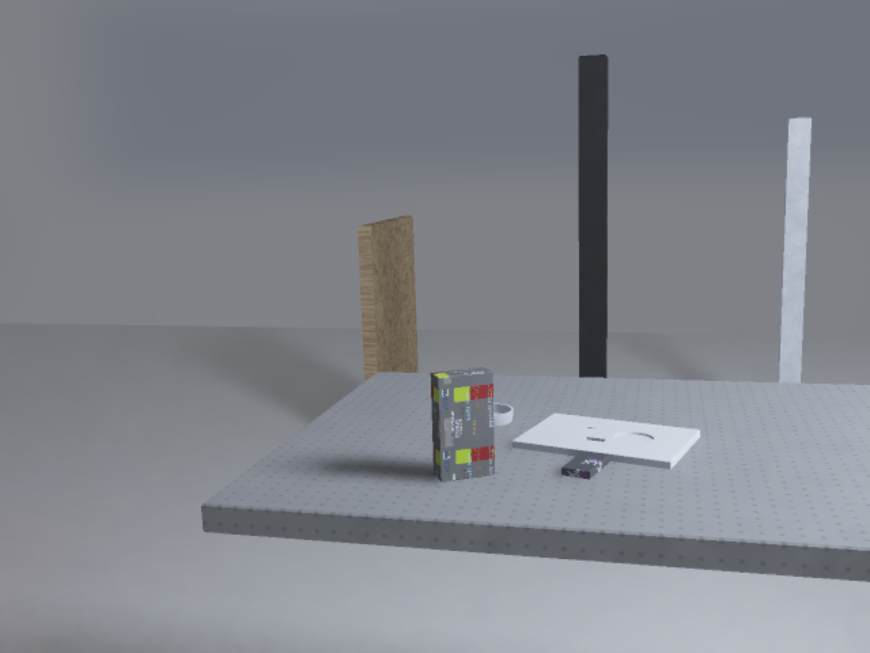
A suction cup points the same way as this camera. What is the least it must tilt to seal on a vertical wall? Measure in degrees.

10

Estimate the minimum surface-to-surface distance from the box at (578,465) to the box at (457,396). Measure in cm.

6.8

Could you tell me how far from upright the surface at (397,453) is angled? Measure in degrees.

90

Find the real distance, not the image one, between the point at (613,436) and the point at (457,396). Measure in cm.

22.2

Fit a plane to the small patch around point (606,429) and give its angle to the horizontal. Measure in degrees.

0

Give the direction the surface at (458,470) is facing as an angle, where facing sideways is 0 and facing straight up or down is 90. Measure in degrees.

0

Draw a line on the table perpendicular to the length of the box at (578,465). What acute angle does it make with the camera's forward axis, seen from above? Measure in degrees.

60

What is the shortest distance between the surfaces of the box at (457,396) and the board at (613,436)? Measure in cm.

7.4

